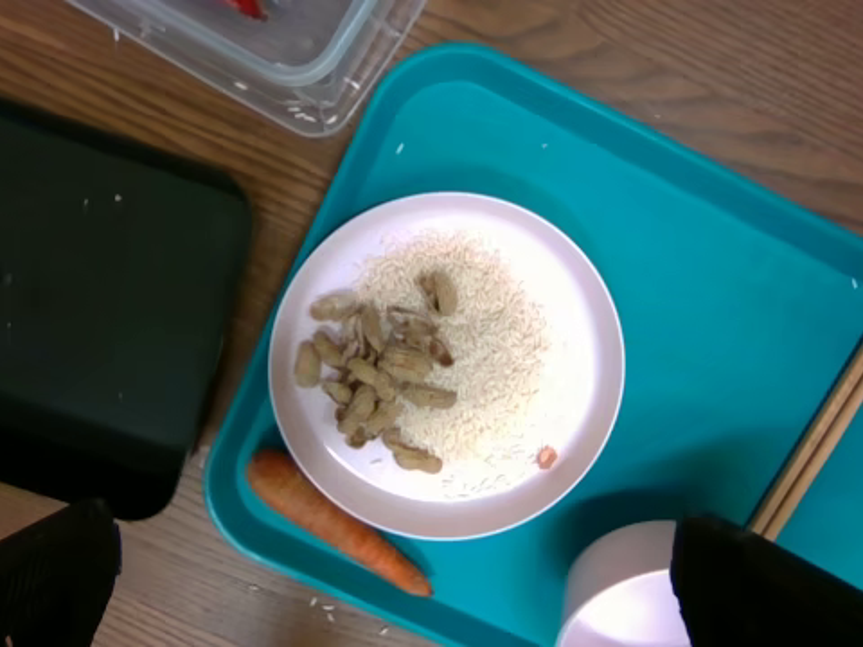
Q: From the wrist camera, does the carrot located at [277, 482] show up left or right of the gripper?
A: Left
Q: how far ahead along the gripper direction is the white plate located at [382, 493]
A: 18.4 cm
Q: does the teal tray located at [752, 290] fall within 60 cm of gripper tips
Yes or no?
A: Yes
Q: How far ahead along the tool axis is the carrot located at [277, 482] from the TCP?
A: 17.2 cm
